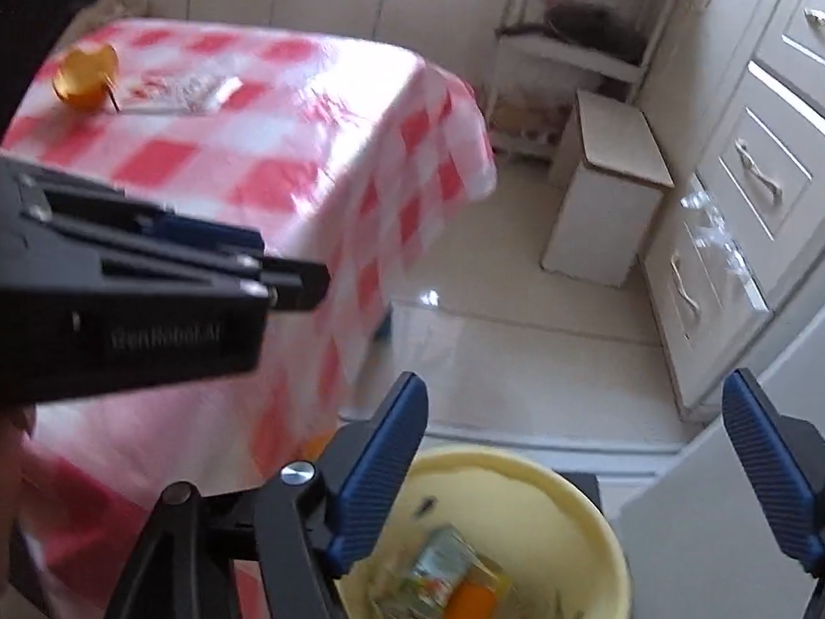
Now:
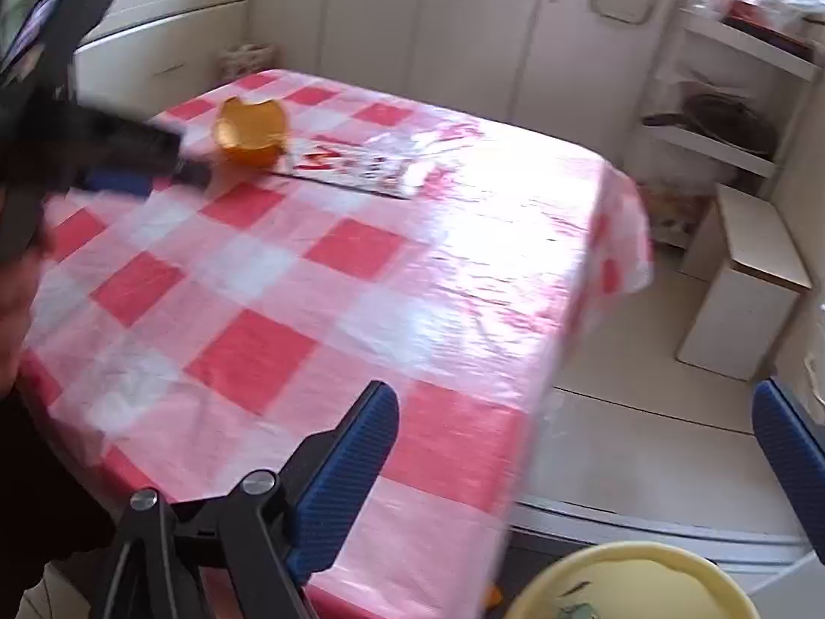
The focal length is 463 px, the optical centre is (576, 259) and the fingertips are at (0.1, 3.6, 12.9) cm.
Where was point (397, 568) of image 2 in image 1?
[123, 439]
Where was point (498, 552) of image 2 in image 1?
[224, 422]
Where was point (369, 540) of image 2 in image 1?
[106, 414]
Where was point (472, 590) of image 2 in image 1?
[182, 462]
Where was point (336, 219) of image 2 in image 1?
[143, 141]
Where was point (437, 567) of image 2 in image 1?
[152, 435]
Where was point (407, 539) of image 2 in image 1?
[134, 411]
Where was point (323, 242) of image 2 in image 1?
[126, 163]
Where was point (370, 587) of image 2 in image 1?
[104, 459]
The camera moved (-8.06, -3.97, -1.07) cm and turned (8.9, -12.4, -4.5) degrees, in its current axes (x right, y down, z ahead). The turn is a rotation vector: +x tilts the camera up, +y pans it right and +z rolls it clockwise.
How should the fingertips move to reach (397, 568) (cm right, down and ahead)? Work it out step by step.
Same point in image 1: (123, 439)
Lens distortion: too large to triangulate
Depth by eye ≈ 12.7 cm
Right of the camera ≈ -6.3 cm
Down from the camera ≈ 10.9 cm
From the fingertips = (right, down, depth) - fingertips = (-6.3, 10.9, 12.7) - (0.1, 3.6, 12.9) = (-6.4, 7.3, -0.2) cm
Between the fingers? no
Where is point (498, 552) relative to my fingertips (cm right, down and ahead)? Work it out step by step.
Same point in image 1: (224, 422)
Lens distortion: too large to triangulate
Depth by eye ≈ 15.0 cm
Right of the camera ≈ -3.0 cm
Down from the camera ≈ 11.2 cm
From the fingertips = (right, down, depth) - fingertips = (-3.0, 11.2, 15.0) - (0.1, 3.6, 12.9) = (-3.1, 7.6, 2.1) cm
Between the fingers? no
